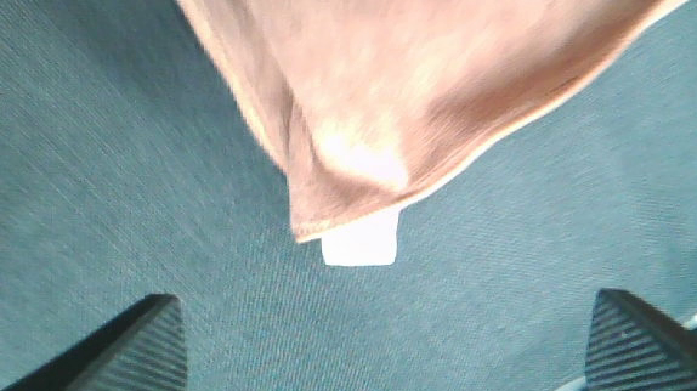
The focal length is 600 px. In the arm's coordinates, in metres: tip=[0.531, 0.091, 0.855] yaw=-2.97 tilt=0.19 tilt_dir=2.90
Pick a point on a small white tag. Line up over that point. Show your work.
Small white tag: at (362, 243)
Spot straight below the gripper: (331, 142)
Offset right in the image ≈ 0.012 m
Offset up in the image ≈ -0.046 m
Image right, in the arm's axes = (cos(yaw), sin(yaw)) = (cos(-2.97), sin(-2.97)) = (-0.985, -0.171)
Image up, in the arm's axes = (-sin(yaw), cos(yaw)) = (0.171, -0.985)
Move = offset right × image right + offset up × image up = 0.012 × (-0.985, -0.171) + (-0.046) × (0.171, -0.985) = (-0.020, 0.043) m
Goal = tip + move = (0.531, 0.091) + (-0.020, 0.043) = (0.511, 0.134) m
Length of the move = √((-0.020)² + 0.043²) = 0.047 m
Lined up before moving (within 0.02 m)? 0.047 ≥ 0.02, so no
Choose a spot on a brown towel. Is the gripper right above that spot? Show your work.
Brown towel: at (381, 45)
Spot straight below the gripper: (331, 142)
Offset right in the image ≈ 0.022 m
Offset up in the image ≈ 0.031 m
Image right, in the arm's axes = (cos(yaw), sin(yaw)) = (cos(-2.97), sin(-2.97)) = (-0.985, -0.171)
Image up, in the arm's axes = (-sin(yaw), cos(yaw)) = (0.171, -0.985)
Move = offset right × image right + offset up × image up = 0.022 × (-0.985, -0.171) + 0.031 × (0.171, -0.985) = (-0.016, -0.034) m
Goal = tip + move = (0.531, 0.091) + (-0.016, -0.034) = (0.515, 0.057) m
Length of the move = √((-0.016)² + (-0.034)²) = 0.038 m
Lined up (within 0.02 m)? 0.038 ≥ 0.02, so no
